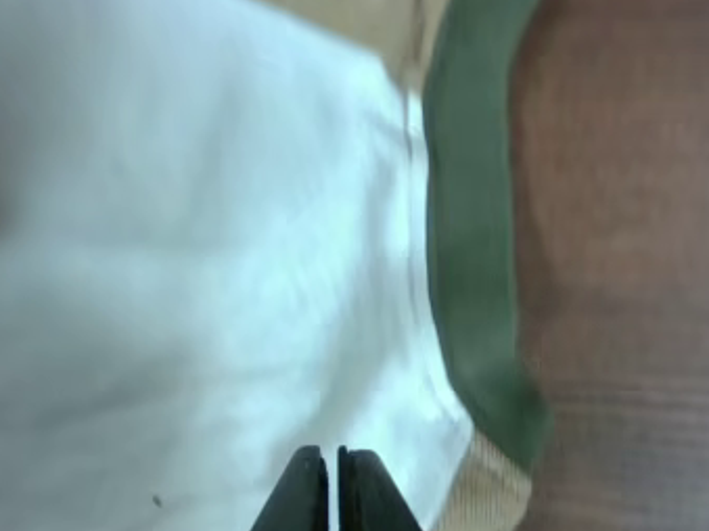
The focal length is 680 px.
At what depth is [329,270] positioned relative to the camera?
0.476ft

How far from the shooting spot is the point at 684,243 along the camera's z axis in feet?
0.461

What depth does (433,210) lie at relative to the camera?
141 millimetres

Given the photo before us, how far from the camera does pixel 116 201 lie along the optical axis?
14.8 cm

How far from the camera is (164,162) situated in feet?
0.478

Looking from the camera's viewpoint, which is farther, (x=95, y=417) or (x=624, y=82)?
(x=95, y=417)

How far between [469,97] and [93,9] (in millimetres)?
82

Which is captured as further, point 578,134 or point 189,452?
point 189,452

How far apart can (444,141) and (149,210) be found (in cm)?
6.6

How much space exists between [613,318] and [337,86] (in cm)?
7.6

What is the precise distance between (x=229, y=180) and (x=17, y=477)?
0.089m

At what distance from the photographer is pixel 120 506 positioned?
163 mm

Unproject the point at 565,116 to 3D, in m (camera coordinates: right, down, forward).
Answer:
(0.043, -0.031, 0.137)

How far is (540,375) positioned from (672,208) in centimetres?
4.4

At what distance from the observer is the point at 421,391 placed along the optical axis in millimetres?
149

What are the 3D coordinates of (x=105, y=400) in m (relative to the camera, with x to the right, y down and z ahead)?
(-0.058, 0.031, 0.158)

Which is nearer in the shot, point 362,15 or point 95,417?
point 362,15

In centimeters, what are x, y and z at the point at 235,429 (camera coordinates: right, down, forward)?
(-2.7, 3.7, 15.6)

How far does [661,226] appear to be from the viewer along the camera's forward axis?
0.140 metres

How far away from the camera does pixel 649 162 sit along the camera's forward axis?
138 mm

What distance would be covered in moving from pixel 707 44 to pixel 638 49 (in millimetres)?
13
